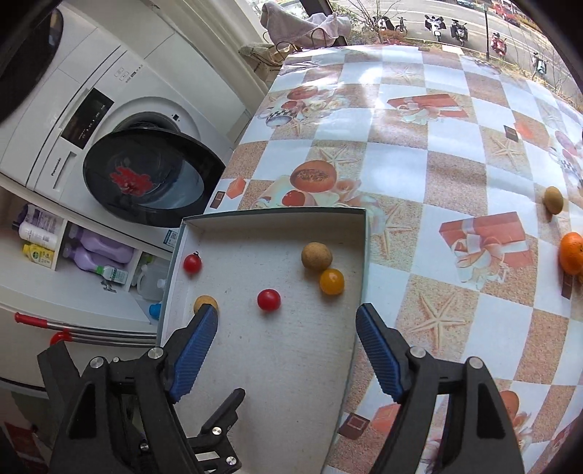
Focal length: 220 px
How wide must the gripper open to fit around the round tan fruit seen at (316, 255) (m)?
0.025 m

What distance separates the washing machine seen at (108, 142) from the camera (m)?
0.349 m

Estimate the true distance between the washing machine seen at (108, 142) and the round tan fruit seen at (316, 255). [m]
0.530 m

